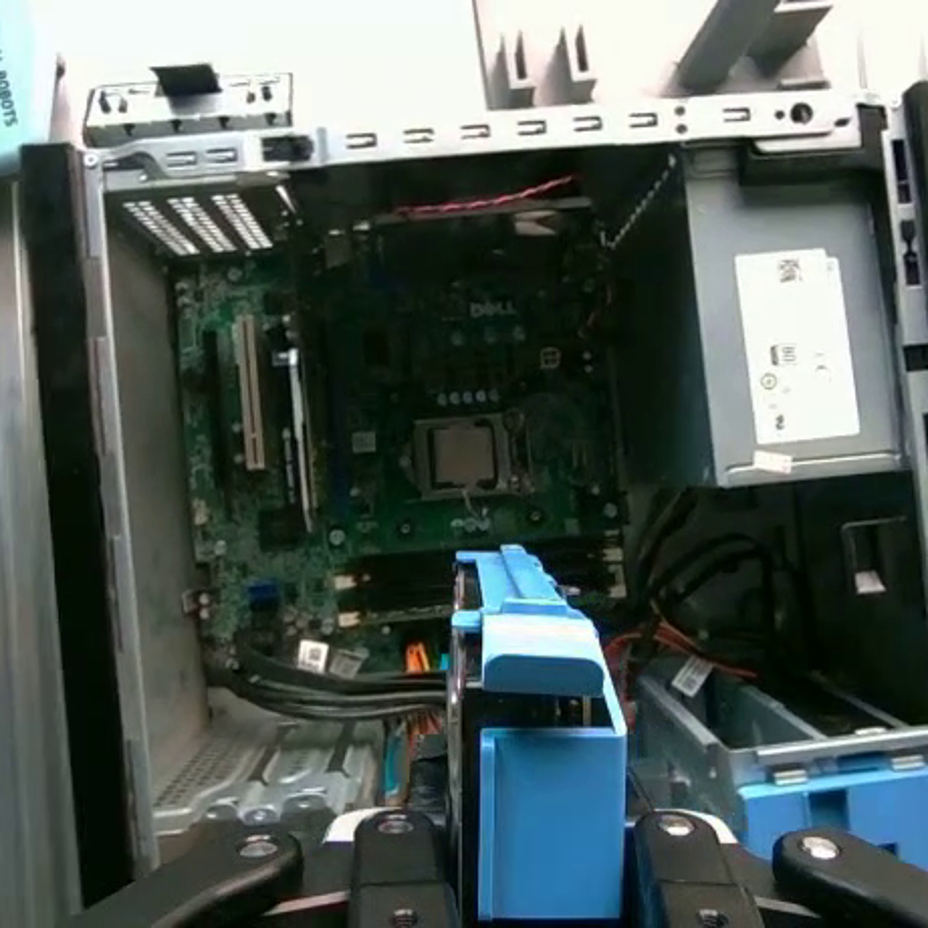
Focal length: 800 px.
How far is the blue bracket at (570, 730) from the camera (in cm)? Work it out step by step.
Physical size: about 2.0 cm
Edge pixels: (481, 739), (624, 726)
Apparent size = sqrt((624 - 481)^2 + (739 - 726)^2) = 144 px
Distance = focal length * physical size / apparent size = 800 * 2.0 / 144 = 11.1 cm
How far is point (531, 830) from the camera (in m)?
0.110
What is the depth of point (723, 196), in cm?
32.6
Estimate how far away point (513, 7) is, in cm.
48.0
